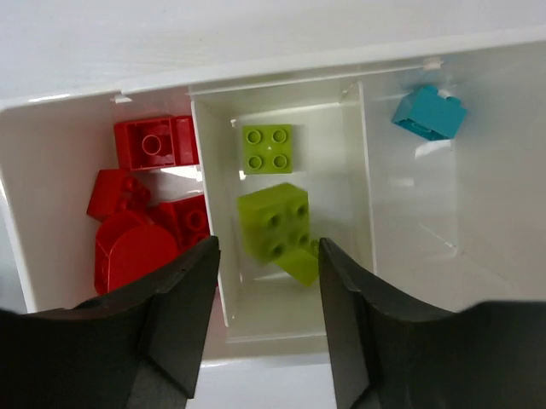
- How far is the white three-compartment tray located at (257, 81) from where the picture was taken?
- 0.15 m.
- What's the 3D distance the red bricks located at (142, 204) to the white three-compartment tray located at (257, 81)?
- 0.12 m.
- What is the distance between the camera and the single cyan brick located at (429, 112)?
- 0.20 m.
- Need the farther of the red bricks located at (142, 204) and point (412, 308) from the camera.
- The red bricks located at (142, 204).
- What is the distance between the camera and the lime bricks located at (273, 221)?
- 0.21 m.
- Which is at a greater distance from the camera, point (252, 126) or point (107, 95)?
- Point (252, 126).
